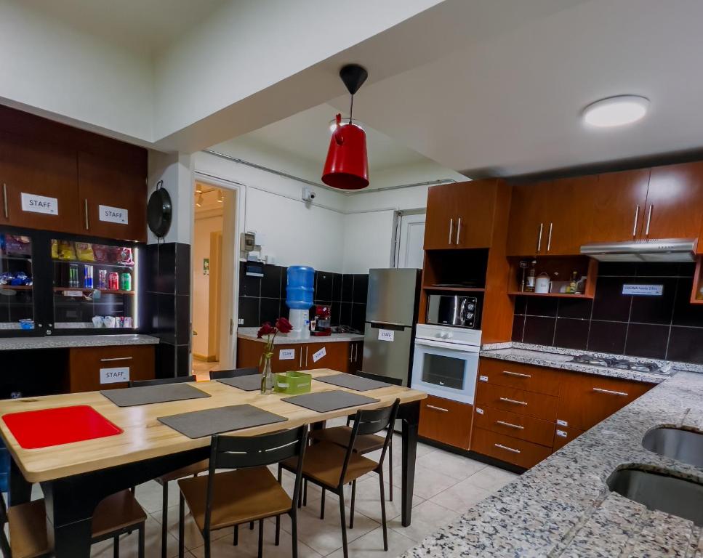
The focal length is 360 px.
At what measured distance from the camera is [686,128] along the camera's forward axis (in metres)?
2.11

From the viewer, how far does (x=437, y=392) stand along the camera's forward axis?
318 cm

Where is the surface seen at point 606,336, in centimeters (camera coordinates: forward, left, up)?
(289, -204, -46)

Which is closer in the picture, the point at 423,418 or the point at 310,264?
the point at 423,418

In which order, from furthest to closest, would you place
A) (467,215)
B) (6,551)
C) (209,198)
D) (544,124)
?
(209,198)
(467,215)
(544,124)
(6,551)

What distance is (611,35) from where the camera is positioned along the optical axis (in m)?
1.42

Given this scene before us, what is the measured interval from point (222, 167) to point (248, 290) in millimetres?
1256

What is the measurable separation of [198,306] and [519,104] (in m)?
5.27

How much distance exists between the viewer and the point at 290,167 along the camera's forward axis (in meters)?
4.13

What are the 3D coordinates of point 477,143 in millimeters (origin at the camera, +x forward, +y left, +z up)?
(2514, -876, 945)

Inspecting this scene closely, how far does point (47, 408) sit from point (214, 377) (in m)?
0.83

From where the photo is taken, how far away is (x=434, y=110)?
2.11 meters

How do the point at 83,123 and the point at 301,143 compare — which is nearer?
the point at 83,123

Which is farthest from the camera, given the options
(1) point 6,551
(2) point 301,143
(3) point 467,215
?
(2) point 301,143

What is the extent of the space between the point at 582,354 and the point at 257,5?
10.7 feet

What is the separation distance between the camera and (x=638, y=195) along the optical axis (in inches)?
98.5

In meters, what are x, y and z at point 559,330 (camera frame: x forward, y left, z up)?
(3.09, -1.78, -0.44)

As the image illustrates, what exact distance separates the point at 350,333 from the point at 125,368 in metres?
2.31

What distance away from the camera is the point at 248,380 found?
2057 mm

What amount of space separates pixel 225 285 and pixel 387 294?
5.47ft

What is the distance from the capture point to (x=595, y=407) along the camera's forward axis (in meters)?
2.47

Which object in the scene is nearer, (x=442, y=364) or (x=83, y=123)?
(x=83, y=123)

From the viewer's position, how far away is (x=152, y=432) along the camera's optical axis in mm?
1255
